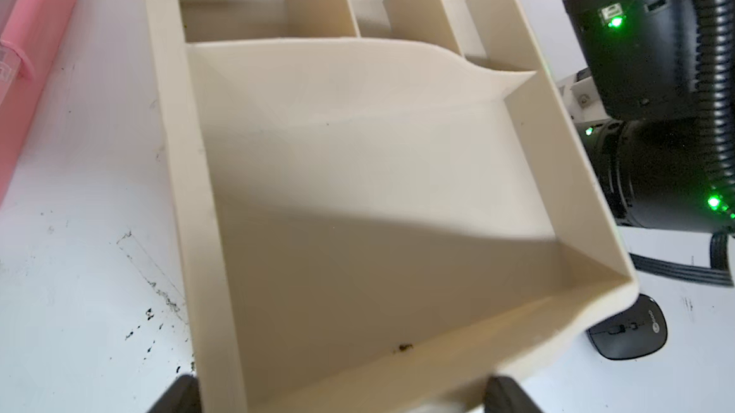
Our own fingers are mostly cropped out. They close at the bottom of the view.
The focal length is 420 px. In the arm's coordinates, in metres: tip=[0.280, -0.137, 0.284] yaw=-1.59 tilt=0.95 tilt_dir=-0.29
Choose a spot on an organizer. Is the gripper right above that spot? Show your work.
Organizer: at (401, 250)
Going straight down, the gripper lands at: (224, 378)
Gap right in the image: about 0.035 m
Gap up in the image: about 0.043 m
Image right, in the arm's axes = (cos(yaw), sin(yaw)) = (cos(-1.59), sin(-1.59)) = (-0.019, -1.000)
Image up, in the arm's axes = (-sin(yaw), cos(yaw)) = (1.000, -0.019)
Move = gap right * image right + gap up * image up = 0.035 * (-0.019, -1.000) + 0.043 * (1.000, -0.019) = (0.042, -0.036) m
New position = tip + move = (0.280, -0.137) + (0.042, -0.036) = (0.322, -0.173) m
Length of the move = sqrt(0.042^2 + (-0.036)^2) = 0.055 m
Lined up (within 0.02 m)? 0.055 >= 0.02, so no
